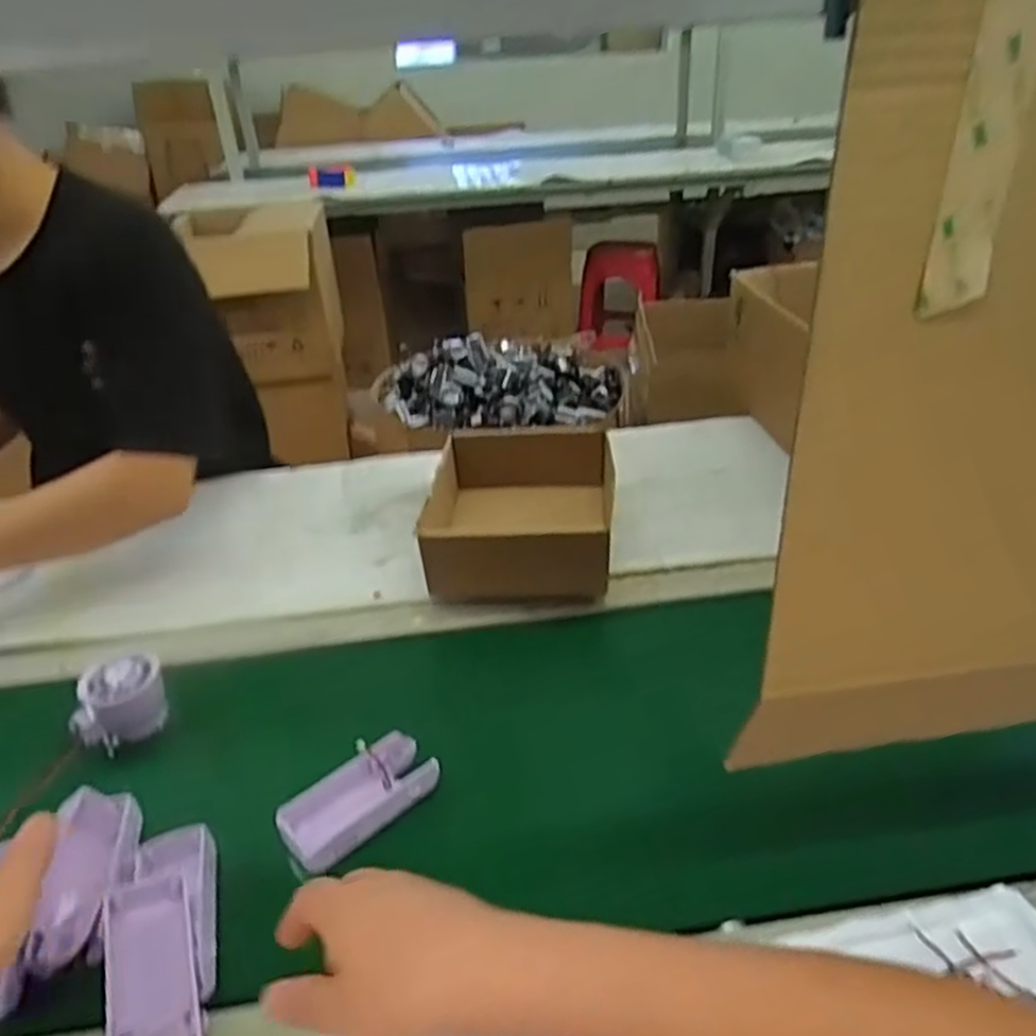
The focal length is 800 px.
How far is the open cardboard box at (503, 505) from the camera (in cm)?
80.0
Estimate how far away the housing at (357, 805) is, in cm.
55.6
